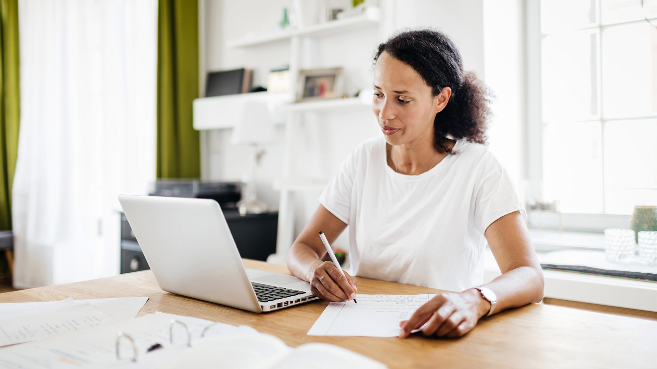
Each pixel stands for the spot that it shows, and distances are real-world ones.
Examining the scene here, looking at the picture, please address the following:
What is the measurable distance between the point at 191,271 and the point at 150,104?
2.60 meters

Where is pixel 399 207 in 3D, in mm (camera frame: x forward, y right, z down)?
(1392, 199, 64)

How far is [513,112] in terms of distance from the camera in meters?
2.21

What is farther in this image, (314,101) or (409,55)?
(314,101)

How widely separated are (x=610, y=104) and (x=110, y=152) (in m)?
2.94

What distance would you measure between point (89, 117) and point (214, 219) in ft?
9.97

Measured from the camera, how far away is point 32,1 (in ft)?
11.8

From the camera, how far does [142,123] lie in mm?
3297

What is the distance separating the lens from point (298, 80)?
262 cm

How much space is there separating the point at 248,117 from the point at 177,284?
175 centimetres

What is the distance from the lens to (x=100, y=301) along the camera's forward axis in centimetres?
99

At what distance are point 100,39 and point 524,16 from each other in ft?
8.88

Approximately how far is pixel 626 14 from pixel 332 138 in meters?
1.45

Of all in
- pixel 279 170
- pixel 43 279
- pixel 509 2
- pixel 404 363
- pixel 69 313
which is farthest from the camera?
pixel 43 279

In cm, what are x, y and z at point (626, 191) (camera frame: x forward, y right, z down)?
(205, 124, 3)

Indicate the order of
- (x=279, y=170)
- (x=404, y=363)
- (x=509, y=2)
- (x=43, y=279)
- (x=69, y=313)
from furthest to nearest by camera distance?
1. (x=43, y=279)
2. (x=279, y=170)
3. (x=509, y=2)
4. (x=69, y=313)
5. (x=404, y=363)

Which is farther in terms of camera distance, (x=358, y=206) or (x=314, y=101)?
(x=314, y=101)

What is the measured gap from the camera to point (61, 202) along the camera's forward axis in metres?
3.54

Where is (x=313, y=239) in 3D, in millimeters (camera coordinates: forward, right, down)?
(1403, -42, 156)

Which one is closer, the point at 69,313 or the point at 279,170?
the point at 69,313

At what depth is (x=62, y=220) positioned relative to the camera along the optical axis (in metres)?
3.56

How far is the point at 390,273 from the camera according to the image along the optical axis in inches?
53.7

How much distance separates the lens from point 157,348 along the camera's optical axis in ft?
2.27
